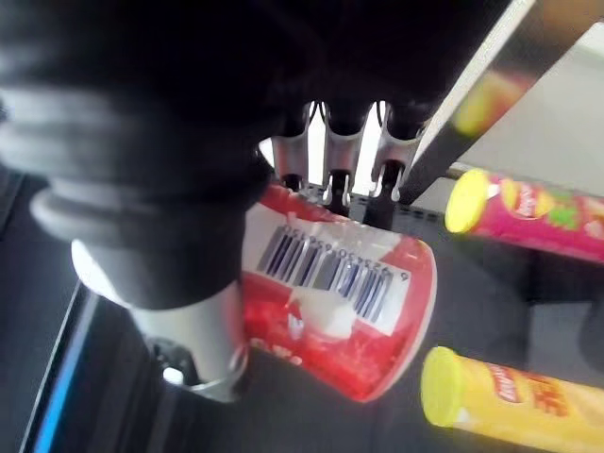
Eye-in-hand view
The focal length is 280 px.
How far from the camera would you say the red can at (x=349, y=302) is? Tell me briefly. 90 mm.
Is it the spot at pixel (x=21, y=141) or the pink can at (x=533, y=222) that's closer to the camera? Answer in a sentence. The spot at pixel (x=21, y=141) sits closer.
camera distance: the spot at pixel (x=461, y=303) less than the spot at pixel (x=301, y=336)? No.
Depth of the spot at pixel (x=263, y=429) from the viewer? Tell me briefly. 421 mm or so.
